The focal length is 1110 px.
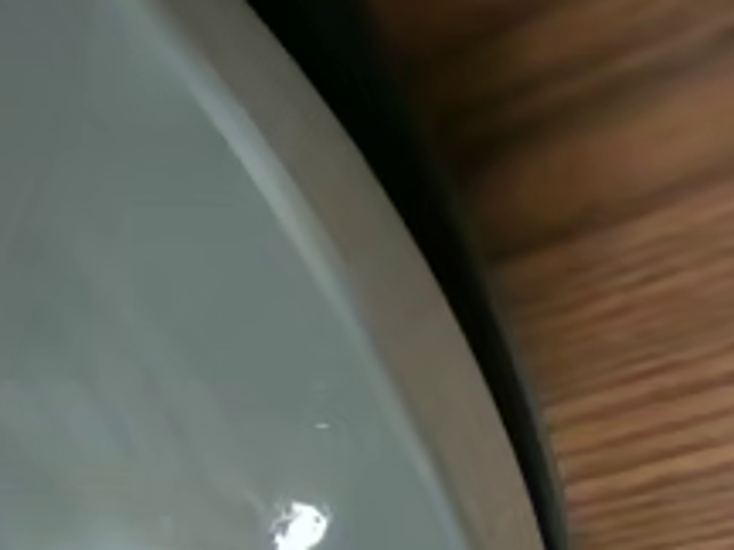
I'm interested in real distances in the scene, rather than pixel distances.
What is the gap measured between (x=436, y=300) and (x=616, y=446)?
2.4 centimetres

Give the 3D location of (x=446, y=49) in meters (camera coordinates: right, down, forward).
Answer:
(0.008, -0.021, 0.104)

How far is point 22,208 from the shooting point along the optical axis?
0.123 metres

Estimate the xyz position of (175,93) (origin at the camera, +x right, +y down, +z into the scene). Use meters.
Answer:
(-0.018, -0.017, 0.111)

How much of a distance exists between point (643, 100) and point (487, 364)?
31mm

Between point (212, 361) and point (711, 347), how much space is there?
51 millimetres

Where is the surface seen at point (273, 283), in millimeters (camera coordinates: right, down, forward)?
(-9, 1, 113)

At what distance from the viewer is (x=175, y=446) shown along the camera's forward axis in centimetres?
12.4

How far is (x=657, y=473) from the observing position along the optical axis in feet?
0.362

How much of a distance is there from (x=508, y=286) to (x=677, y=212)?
0.019 metres

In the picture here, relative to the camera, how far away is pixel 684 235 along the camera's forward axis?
0.101 metres

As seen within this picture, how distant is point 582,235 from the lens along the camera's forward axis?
0.344ft

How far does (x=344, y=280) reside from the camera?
109 mm

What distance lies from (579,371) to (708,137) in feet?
0.090

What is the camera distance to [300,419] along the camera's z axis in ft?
0.382

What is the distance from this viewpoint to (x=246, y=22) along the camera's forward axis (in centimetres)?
10.9

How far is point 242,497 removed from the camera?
0.123m

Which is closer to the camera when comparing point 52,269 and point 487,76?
point 487,76

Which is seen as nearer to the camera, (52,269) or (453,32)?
(453,32)

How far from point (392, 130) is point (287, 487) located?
40 millimetres
